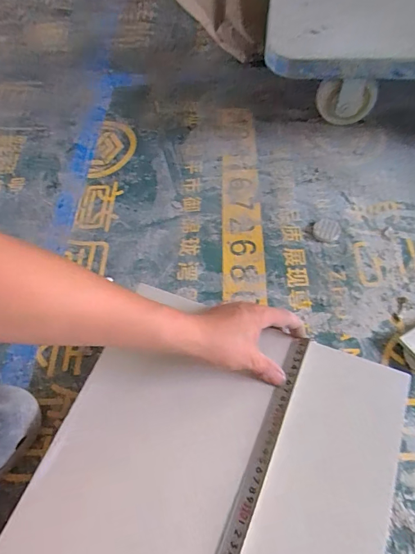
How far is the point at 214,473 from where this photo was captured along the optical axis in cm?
40.0

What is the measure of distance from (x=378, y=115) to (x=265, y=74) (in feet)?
0.909

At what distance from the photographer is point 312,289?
0.559 meters

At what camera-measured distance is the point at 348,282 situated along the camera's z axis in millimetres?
561

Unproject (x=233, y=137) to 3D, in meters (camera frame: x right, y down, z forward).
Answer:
(0.053, -0.283, 0.753)

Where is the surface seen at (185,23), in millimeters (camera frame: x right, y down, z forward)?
(-60, -699, 1025)

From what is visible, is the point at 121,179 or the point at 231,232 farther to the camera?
the point at 121,179

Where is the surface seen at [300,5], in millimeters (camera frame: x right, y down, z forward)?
(181, -528, 722)

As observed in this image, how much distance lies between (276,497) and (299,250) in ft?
1.173

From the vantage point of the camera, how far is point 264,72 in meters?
0.868

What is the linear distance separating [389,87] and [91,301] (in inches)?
28.65

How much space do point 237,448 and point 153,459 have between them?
0.095 m

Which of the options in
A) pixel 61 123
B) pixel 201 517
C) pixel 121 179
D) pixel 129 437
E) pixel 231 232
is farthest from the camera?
pixel 61 123

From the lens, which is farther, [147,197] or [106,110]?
[106,110]

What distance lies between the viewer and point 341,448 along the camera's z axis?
39.3cm

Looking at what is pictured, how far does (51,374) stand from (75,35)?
97.5 centimetres

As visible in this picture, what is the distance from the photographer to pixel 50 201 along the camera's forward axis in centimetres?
69.2

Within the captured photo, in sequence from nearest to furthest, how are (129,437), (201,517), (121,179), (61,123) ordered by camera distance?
(201,517) < (129,437) < (121,179) < (61,123)

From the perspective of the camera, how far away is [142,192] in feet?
2.263

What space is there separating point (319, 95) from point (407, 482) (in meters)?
0.640

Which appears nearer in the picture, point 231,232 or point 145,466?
point 145,466

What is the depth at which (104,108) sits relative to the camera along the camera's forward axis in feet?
2.748

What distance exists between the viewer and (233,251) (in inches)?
24.05
